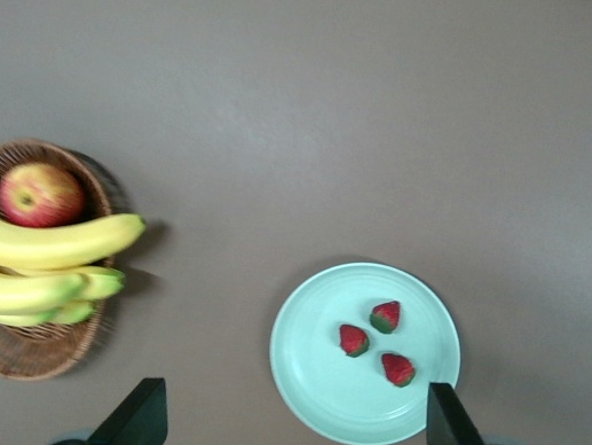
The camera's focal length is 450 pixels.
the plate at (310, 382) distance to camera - 488 mm
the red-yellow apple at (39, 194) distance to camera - 469 mm
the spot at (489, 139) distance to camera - 448 mm
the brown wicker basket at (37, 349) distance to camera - 548 mm
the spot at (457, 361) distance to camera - 439 mm
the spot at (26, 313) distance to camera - 452 mm
